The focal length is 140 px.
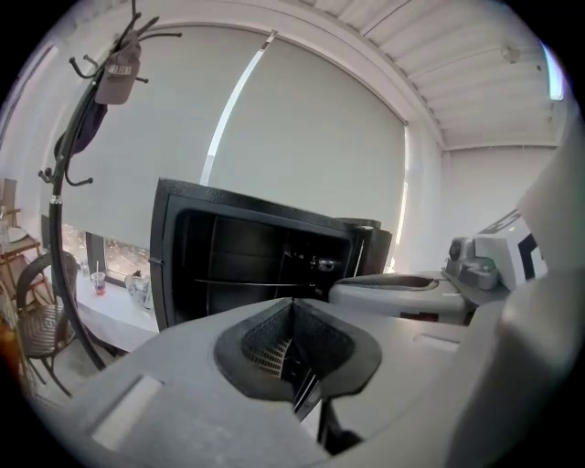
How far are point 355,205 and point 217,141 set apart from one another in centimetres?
100.0

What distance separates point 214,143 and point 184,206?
0.68m

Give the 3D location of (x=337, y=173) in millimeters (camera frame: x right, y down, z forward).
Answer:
(318, -412, 896)

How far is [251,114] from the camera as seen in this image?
0.64 m

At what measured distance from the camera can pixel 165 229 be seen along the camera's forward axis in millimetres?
147

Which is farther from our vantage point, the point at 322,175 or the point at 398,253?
the point at 398,253

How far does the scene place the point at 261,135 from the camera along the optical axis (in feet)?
2.25

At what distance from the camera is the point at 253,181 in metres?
0.71

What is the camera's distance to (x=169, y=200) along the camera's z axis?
14.4 centimetres

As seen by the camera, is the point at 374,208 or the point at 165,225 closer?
the point at 165,225

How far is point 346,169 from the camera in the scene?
92.2 centimetres

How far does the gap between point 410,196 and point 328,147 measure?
42.83 inches

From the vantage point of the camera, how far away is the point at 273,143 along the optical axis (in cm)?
71.7

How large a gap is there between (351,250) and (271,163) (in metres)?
0.67

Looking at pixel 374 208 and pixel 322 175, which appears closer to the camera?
pixel 322 175

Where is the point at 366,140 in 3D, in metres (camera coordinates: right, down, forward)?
(0.627, -0.779, 0.962)

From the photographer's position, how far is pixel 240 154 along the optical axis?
2.177 feet

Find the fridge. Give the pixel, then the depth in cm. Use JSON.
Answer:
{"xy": [174, 265], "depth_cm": 16.3}
